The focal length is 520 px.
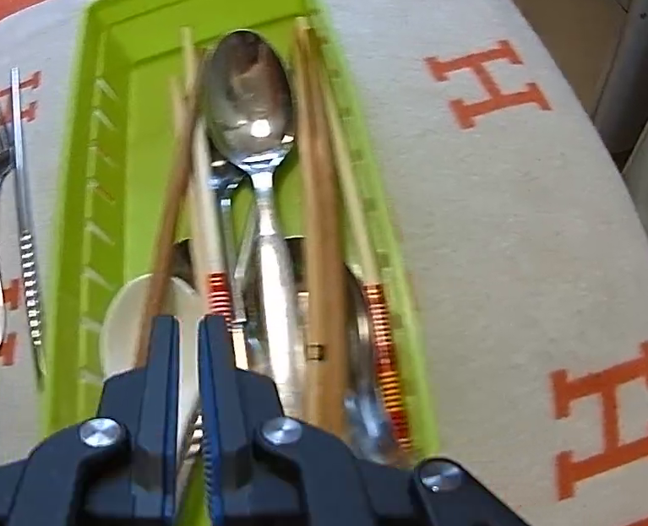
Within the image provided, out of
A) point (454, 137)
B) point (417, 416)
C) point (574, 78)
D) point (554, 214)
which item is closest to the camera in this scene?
point (417, 416)

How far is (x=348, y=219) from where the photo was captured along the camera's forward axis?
0.201 meters

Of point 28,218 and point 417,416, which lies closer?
point 417,416

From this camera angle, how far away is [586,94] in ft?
2.369

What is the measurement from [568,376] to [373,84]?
152mm

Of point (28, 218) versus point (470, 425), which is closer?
point (470, 425)

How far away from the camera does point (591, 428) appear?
160 mm

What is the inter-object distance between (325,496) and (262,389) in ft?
0.111

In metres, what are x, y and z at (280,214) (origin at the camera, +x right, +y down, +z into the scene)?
(-0.017, -0.020, 0.208)

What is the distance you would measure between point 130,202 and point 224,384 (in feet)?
0.500

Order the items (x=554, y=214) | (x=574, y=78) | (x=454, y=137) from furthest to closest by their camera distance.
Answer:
(x=574, y=78) → (x=454, y=137) → (x=554, y=214)

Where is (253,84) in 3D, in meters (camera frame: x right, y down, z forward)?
(-0.027, -0.073, 0.203)

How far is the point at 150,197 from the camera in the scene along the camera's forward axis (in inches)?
8.73

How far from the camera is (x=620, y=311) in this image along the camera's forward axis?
0.174 m

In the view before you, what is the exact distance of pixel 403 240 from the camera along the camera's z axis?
0.199 metres

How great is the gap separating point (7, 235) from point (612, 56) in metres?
0.741

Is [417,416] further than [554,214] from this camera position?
No

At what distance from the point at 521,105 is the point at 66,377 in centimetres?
21.3

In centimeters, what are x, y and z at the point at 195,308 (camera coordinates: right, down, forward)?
(-4.5, 1.7, 18.0)

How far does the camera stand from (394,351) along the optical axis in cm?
17.2

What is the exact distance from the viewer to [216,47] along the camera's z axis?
0.674 feet

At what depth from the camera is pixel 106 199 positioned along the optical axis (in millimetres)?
204

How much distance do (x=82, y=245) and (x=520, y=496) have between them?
0.185m
